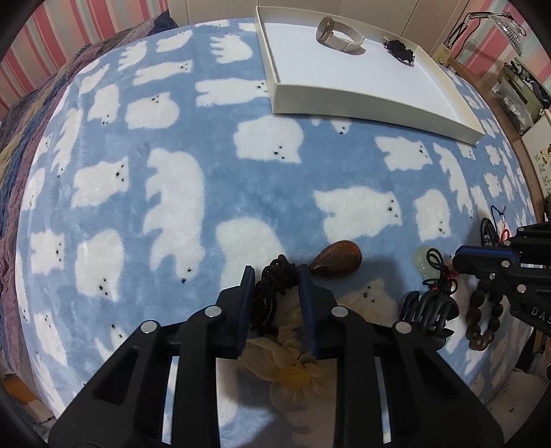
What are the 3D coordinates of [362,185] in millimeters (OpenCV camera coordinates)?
(70, -27, 160)

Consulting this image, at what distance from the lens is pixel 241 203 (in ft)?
0.471

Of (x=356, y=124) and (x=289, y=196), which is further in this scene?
(x=356, y=124)

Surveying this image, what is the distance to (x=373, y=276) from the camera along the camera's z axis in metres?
0.140

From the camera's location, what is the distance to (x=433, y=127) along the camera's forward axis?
0.183m

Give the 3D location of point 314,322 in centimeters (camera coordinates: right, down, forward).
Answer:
(1.5, 4.0, 7.5)

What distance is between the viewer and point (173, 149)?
14.9 centimetres

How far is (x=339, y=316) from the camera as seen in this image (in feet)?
0.244

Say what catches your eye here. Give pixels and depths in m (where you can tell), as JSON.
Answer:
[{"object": "brown teardrop pendant", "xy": [339, 259], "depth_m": 0.133}, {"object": "beige watch", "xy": [339, 30]}, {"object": "white tray", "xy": [362, 108], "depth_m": 0.164}, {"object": "black scrunchie", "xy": [399, 49]}, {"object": "wooden bead bracelet", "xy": [482, 316]}, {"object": "cream flower scrunchie", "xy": [293, 365], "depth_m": 0.098}]

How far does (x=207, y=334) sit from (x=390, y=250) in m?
0.140

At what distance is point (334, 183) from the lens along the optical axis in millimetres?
157

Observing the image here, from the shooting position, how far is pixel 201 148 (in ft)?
0.498

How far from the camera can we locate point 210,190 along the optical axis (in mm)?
143

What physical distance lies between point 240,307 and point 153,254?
0.081 metres

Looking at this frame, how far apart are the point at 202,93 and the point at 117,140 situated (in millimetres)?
91

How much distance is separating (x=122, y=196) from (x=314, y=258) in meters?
0.151

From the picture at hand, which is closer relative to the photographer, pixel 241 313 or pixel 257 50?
pixel 241 313
